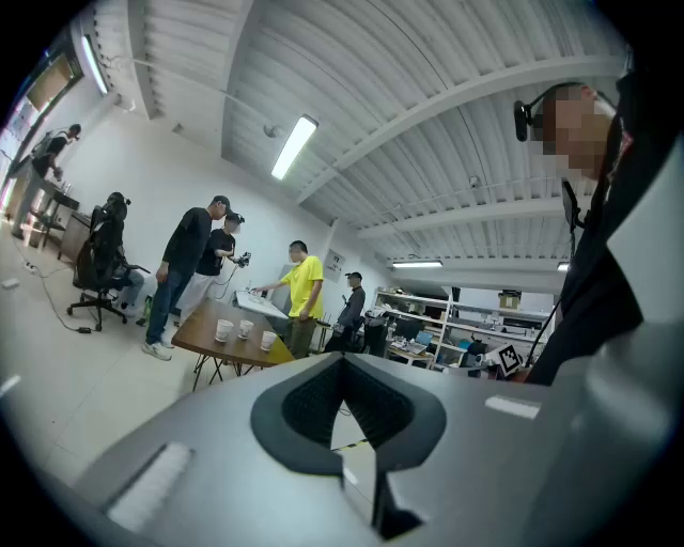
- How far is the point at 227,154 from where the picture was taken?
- roughly 207.1 cm
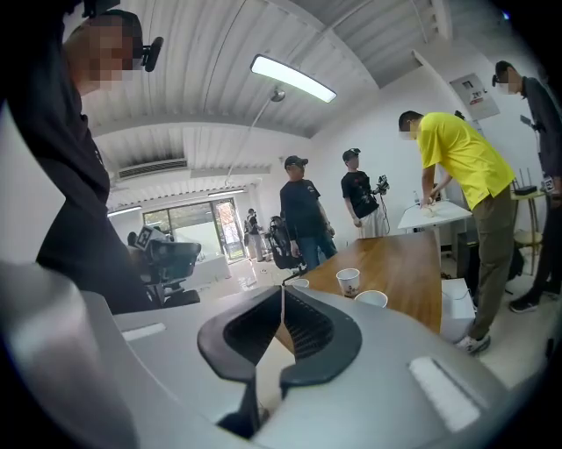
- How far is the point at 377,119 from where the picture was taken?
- roughly 147.7 cm
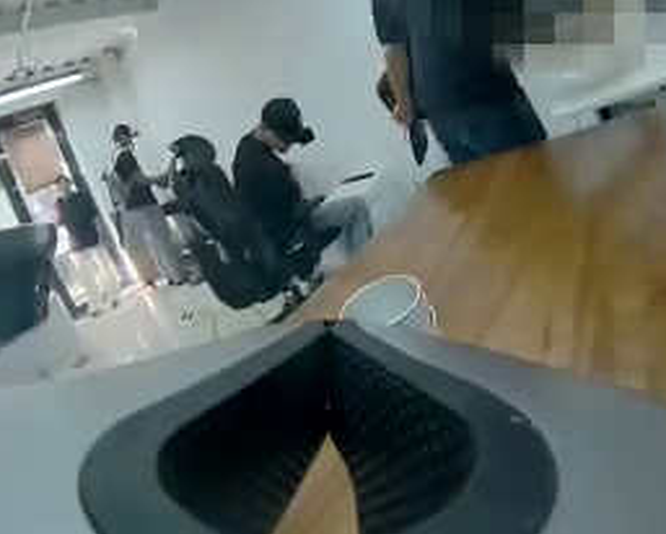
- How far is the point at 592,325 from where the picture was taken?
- roughly 33.8 cm
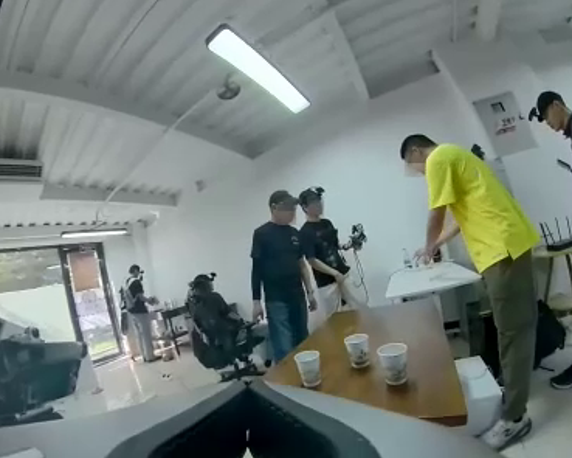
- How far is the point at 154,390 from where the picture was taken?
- roughly 207.7 cm
